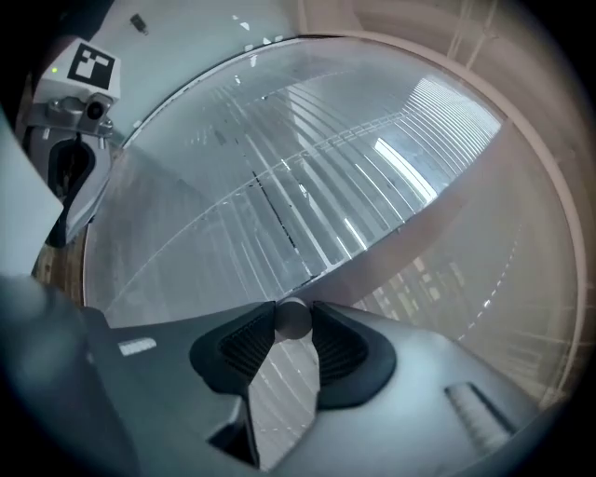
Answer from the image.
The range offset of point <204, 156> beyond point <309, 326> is 142 millimeters.
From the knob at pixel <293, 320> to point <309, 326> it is 13 millimeters.
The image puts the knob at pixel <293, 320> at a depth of 97 millimeters.
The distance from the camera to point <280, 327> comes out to 97 millimeters.
